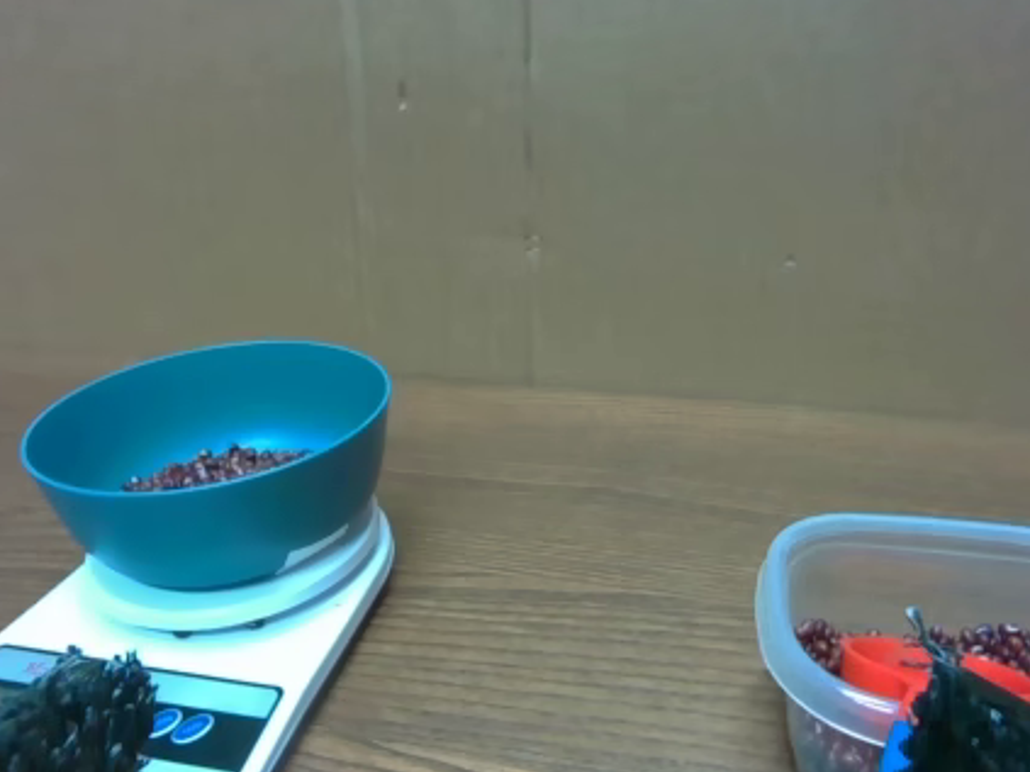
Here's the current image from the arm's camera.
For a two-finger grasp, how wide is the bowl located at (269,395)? The bowl located at (269,395): about 13.7 centimeters.
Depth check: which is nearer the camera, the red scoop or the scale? The red scoop is in front.
